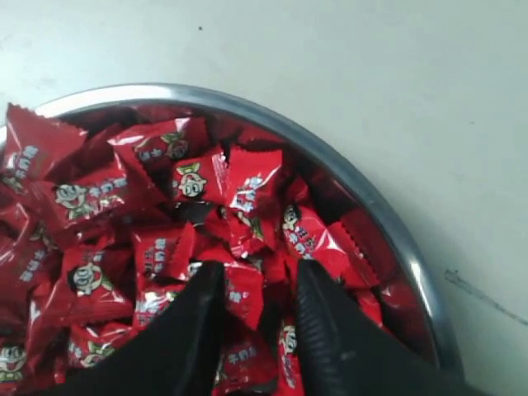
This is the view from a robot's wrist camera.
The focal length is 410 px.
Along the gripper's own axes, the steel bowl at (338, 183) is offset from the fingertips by 2.9 centimetres to the right, 1.8 centimetres up and 3.8 centimetres forward.
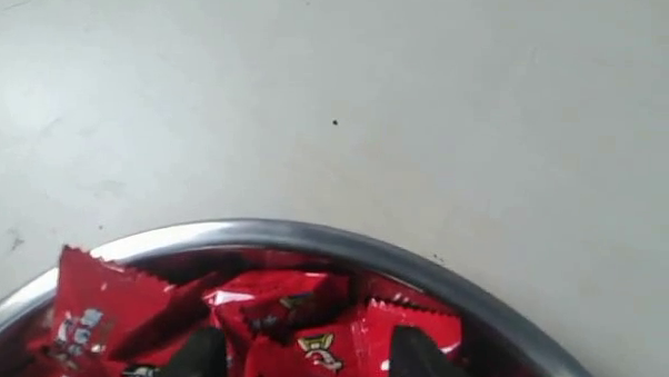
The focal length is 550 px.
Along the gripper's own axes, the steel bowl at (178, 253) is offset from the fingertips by 3.6 centimetres to the left, 1.0 centimetres up and 3.8 centimetres forward.
